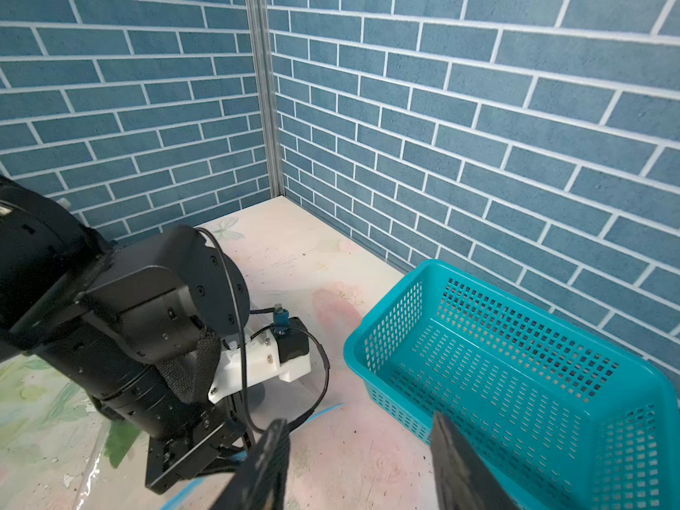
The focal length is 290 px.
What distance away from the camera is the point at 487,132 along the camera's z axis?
436mm

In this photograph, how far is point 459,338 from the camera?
0.50 m

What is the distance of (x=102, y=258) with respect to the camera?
0.18 meters

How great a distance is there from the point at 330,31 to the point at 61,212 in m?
0.58

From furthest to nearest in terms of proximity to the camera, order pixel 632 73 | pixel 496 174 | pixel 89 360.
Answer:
pixel 496 174, pixel 632 73, pixel 89 360

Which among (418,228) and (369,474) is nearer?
(369,474)

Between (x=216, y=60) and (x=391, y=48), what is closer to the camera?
(x=391, y=48)

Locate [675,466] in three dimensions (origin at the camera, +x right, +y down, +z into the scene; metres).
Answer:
(0.352, 0.206, 0.270)

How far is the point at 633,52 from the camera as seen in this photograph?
0.30m

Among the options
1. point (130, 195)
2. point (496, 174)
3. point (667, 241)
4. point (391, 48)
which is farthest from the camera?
point (130, 195)

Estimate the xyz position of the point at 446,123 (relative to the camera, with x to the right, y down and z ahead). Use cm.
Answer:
(18.0, -20.3, 47.8)

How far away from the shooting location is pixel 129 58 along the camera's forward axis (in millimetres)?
591

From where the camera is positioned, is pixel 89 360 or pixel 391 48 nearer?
pixel 89 360

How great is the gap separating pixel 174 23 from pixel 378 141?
46.5cm

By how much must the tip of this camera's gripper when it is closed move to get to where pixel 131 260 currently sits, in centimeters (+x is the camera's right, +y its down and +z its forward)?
(-12.4, -5.1, 8.2)

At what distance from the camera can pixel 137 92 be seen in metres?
0.62

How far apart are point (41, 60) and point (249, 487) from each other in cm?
74.0

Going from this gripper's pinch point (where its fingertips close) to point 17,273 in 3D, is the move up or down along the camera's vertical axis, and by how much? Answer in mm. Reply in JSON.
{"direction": "up", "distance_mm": 46}

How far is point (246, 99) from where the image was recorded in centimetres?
77.4

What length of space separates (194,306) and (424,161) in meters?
0.48

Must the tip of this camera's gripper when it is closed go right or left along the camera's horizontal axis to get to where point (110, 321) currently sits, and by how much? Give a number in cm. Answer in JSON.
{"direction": "left", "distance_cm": 13.1}

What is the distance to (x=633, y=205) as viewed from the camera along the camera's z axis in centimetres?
34.3

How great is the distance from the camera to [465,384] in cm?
43.7

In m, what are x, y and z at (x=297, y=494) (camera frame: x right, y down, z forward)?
(-0.049, 0.265, 0.333)

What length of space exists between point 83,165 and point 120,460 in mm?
526

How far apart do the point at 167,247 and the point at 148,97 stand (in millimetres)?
626

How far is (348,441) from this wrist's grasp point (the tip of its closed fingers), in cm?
33.7
